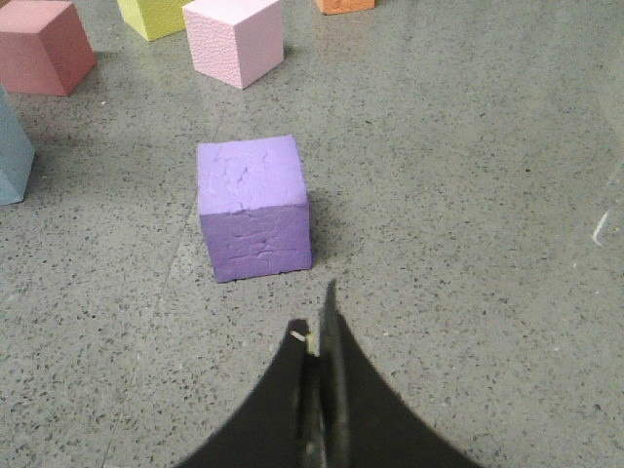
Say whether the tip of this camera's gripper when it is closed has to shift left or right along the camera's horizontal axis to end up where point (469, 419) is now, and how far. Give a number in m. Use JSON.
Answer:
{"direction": "right", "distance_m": 0.074}

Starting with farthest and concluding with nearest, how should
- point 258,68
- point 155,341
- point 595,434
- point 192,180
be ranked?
point 258,68 → point 192,180 → point 155,341 → point 595,434

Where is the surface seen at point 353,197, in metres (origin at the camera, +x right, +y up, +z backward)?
(0.031, 0.018, -0.338)

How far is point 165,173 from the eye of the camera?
0.361 meters

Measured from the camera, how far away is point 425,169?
0.355 meters

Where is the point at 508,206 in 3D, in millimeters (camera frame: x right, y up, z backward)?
(135, 11, -327)

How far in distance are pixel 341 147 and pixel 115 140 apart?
182 mm

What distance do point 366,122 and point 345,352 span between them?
324 millimetres

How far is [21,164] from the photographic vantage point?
1.157ft

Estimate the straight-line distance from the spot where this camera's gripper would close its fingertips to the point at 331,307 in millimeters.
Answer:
12

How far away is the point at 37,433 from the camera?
0.769 ft

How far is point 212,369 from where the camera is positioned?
25.4 centimetres

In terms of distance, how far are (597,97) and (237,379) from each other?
0.373 m

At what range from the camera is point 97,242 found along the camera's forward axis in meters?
0.317

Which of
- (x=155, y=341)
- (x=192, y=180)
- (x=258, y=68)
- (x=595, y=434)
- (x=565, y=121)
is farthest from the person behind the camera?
(x=258, y=68)

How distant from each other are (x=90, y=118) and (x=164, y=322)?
0.225 metres

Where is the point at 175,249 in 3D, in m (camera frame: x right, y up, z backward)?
(-0.087, -0.017, -0.311)

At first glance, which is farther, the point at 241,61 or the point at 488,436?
the point at 241,61

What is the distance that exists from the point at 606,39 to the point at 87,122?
49.6 cm

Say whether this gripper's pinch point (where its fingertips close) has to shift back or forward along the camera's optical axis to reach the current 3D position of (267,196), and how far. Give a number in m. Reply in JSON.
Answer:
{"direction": "forward", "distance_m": 0.141}

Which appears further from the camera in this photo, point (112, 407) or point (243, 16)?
point (243, 16)

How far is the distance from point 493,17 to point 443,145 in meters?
0.234

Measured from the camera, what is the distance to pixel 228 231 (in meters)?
0.260

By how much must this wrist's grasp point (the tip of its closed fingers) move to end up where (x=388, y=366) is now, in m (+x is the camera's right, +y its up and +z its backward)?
(0.039, -0.043, -0.135)

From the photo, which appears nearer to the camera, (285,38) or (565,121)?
(565,121)

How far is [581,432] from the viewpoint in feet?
0.745

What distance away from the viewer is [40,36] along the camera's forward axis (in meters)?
0.396
